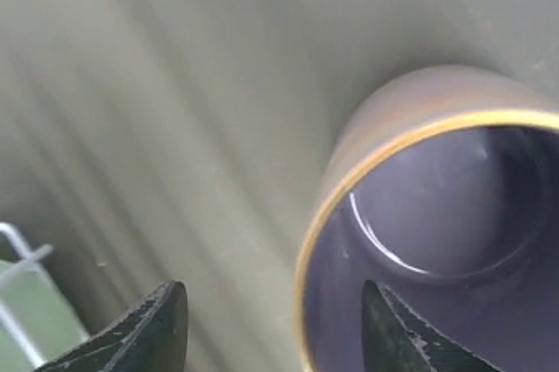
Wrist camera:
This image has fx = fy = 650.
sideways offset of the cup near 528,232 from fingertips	Right: 91mm
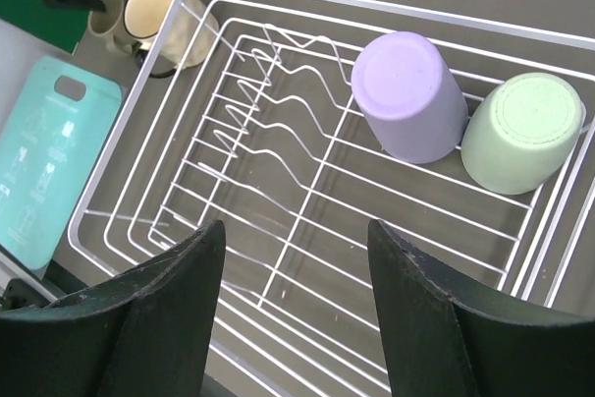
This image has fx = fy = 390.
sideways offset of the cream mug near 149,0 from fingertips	Left: 187mm
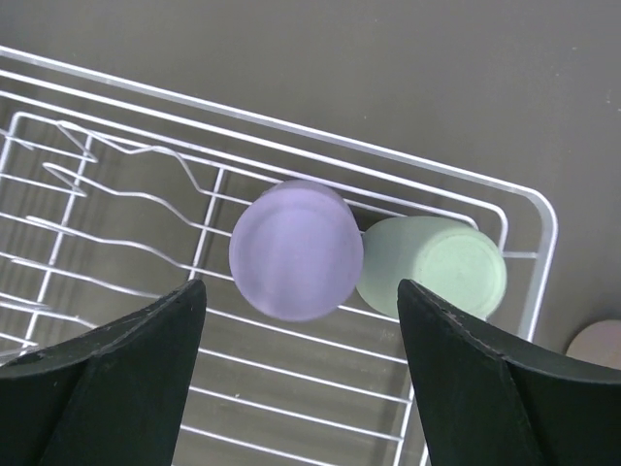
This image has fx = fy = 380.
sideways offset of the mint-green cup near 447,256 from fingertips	Right: 75mm
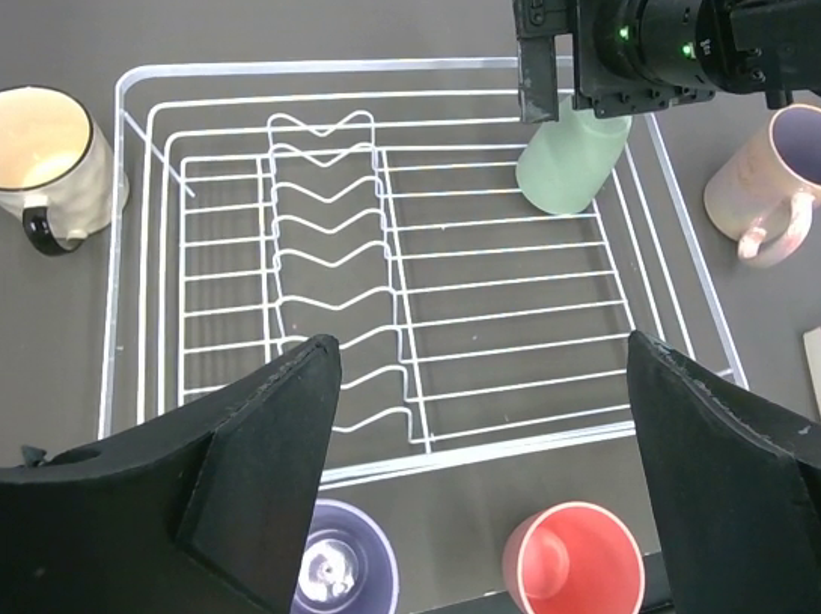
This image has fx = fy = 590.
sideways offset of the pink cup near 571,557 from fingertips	Right: 68mm
